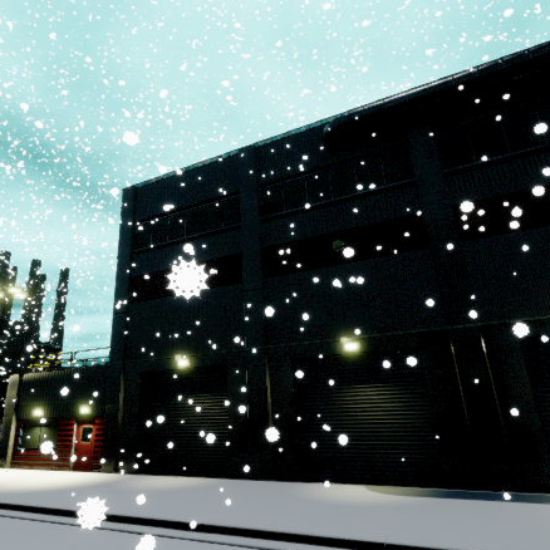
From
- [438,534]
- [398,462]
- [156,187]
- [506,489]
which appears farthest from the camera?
[156,187]

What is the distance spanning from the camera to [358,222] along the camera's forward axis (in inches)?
660

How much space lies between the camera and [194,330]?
1909 cm

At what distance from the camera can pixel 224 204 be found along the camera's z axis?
66.3 feet

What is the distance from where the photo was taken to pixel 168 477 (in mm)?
17373

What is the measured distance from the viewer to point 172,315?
1983cm

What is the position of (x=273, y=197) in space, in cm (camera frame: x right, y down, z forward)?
(-14, -375, 1901)

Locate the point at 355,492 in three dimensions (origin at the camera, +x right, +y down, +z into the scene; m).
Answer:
(2.51, 6.83, 13.48)

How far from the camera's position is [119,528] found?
1152cm

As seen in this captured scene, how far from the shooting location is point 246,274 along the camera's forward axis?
60.0ft

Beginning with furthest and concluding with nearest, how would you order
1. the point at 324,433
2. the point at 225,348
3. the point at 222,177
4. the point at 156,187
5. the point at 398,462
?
the point at 156,187 → the point at 222,177 → the point at 225,348 → the point at 324,433 → the point at 398,462

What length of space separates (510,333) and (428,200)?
213 inches

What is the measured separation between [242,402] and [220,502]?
462cm

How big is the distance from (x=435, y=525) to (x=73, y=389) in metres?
18.5

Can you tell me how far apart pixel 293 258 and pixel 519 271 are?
27.4 feet

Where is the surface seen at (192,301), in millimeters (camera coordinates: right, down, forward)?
(-4045, 1243, 19502)

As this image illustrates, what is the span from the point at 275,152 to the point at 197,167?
4706 mm

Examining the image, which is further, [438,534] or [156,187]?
[156,187]

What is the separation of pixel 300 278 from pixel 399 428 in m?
6.69

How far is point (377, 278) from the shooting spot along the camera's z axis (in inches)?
628

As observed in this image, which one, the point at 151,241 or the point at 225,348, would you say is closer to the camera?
the point at 225,348

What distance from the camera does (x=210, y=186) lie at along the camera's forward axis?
2070cm

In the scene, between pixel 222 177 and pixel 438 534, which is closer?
pixel 438 534
